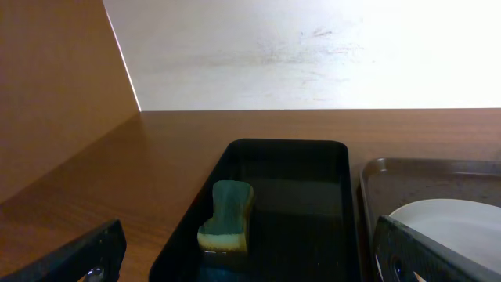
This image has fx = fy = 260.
Along the approach vector, what's the offset from the TCP to the sponge at pixel (221, 236)? Use a full sentence.
The fingertips would come level with the sponge at pixel (221, 236) after a forward move of 0.131 metres.
To get my fingers lined up with the narrow black tray at pixel (294, 171), which way and how far do I move sideways? Use a full sentence.
The horizontal offset in the image from the tool tip to the narrow black tray at pixel (294, 171) is 0.070 metres to the right.
how about the sponge at pixel (221, 236), up or down from the gripper axis in the gripper cam? Use a full sentence.
In this camera frame, the fingers aim at the sponge at pixel (221, 236) once they move down.
Teleop check — nudging the hand 0.2 metres forward, would it still be short of the narrow black tray at pixel (294, 171)?
Yes
For alignment with the sponge at pixel (221, 236), is a rightward move of the end effector required?
No
